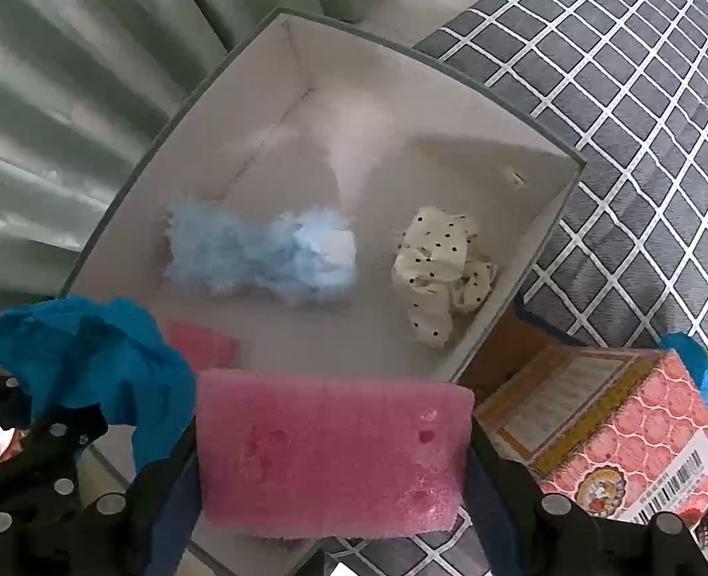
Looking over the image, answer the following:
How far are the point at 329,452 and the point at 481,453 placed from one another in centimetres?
3.8

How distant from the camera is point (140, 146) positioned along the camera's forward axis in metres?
0.757

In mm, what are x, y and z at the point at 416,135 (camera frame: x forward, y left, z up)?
(278, -45, 108)

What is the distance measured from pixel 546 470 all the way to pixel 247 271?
200 millimetres

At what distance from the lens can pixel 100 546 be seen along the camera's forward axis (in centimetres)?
5.6

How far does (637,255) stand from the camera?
26.1cm

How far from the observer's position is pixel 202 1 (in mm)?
573

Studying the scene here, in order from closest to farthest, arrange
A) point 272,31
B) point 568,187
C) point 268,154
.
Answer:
point 568,187 < point 272,31 < point 268,154

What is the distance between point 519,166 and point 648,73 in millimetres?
227

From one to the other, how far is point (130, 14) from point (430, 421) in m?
0.761

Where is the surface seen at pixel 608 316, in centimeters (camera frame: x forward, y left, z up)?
(26.0, -18.6, -1.8)

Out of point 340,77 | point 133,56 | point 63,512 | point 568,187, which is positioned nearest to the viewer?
point 63,512

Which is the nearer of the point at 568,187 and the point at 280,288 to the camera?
the point at 568,187

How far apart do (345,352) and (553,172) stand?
17.2 cm

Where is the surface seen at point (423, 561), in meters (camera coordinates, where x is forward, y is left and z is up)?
(0.245, -0.053, -0.194)

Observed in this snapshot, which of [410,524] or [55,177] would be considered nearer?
[410,524]

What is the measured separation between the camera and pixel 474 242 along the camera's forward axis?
10.52 inches

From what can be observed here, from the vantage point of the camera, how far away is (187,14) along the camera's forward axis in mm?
566

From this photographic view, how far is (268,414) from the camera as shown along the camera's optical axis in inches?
3.74

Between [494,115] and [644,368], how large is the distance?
14.6cm

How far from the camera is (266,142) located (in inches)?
11.80

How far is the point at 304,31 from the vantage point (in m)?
0.227

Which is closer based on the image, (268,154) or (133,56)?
(268,154)
